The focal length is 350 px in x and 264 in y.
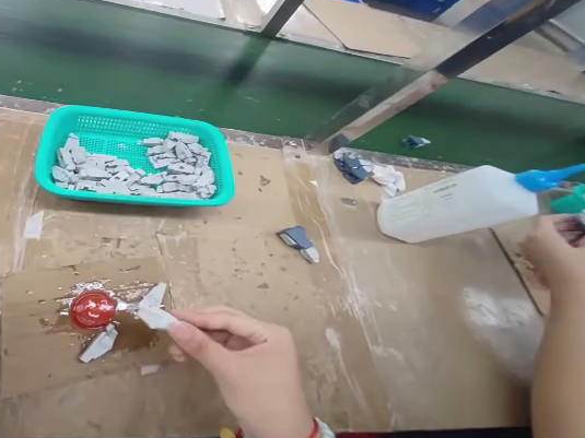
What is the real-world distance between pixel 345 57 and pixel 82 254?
84.5 centimetres

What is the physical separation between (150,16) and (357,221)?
24.76 inches

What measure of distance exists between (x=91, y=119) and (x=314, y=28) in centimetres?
79.1

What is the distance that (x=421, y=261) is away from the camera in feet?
1.949

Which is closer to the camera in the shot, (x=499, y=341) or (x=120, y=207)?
(x=120, y=207)

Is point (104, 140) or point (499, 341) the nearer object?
point (104, 140)

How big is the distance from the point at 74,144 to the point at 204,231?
20.6 centimetres

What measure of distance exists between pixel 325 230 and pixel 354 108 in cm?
21.8

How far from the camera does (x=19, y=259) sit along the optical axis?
0.282m

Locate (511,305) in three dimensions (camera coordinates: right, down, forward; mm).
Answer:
(259, 135, 650)

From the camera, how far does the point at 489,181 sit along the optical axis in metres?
0.493

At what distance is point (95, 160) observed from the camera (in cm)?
34.7

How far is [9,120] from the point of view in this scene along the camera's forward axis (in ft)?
1.046

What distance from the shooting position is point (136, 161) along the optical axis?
0.396 meters

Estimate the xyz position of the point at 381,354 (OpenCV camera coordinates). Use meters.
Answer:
(0.077, 0.179, 0.478)

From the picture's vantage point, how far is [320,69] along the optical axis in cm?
78.0

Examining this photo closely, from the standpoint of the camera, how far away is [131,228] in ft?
1.191

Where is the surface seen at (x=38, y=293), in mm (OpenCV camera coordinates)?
(-218, 97, 282)

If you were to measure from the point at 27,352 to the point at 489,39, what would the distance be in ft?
1.869

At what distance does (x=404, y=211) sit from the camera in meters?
0.541
